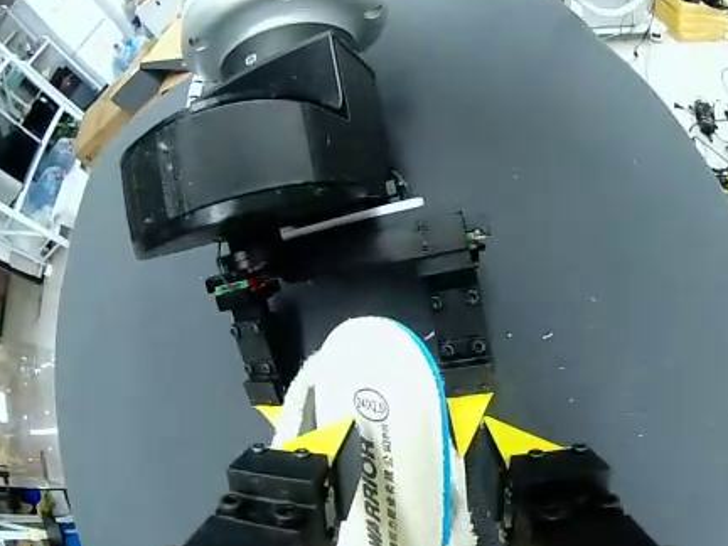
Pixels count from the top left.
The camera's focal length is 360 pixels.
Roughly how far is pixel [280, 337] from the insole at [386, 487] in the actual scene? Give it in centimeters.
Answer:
9.6
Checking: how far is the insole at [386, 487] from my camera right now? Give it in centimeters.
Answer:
11.1
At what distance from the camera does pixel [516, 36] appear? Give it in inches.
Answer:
9.2
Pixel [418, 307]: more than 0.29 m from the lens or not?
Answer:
No
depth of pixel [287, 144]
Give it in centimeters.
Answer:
7.5
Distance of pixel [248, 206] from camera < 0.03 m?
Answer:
No
